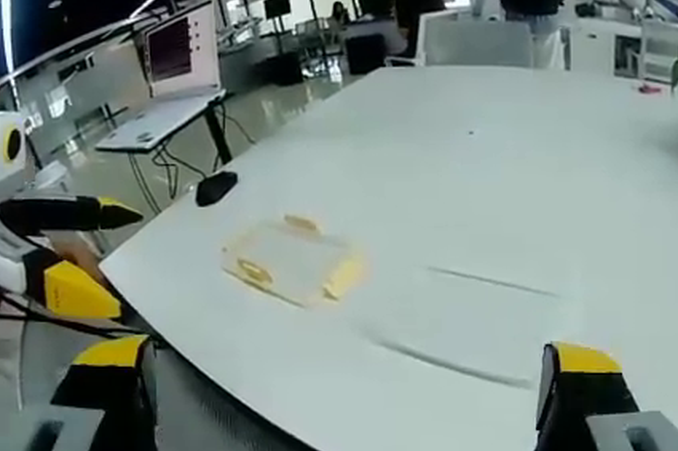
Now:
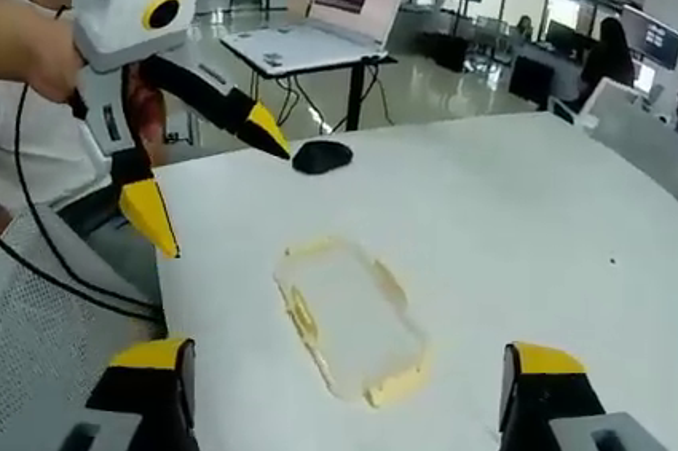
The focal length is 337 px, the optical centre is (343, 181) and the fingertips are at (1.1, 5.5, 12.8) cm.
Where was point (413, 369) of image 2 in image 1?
[349, 261]
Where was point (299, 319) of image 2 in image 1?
[253, 279]
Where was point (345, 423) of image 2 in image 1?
[322, 318]
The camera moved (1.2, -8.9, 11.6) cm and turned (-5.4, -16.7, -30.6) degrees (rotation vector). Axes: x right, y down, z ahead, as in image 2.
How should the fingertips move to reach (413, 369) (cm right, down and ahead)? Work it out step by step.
Same point in image 1: (349, 261)
Lens distortion: too large to triangulate
Depth by eye ≈ 26.8 cm
Right of the camera ≈ 6.3 cm
Down from the camera ≈ 17.1 cm
Offset = (right, down, depth) - fingertips = (6.3, 17.1, 26.8) - (1.1, 5.5, 12.8) = (5.2, 11.6, 14.0) cm
Is that point where the fingertips would close? no
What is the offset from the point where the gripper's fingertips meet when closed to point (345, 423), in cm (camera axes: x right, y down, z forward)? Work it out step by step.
Same point in image 1: (322, 318)
Lens distortion: too large to triangulate
Depth by eye ≈ 22.2 cm
Right of the camera ≈ 0.1 cm
Down from the camera ≈ 19.6 cm
Offset = (right, down, depth) - fingertips = (0.1, 19.6, 22.2) - (1.1, 5.5, 12.8) = (-1.0, 14.1, 9.4) cm
Is that point where the fingertips would close? no
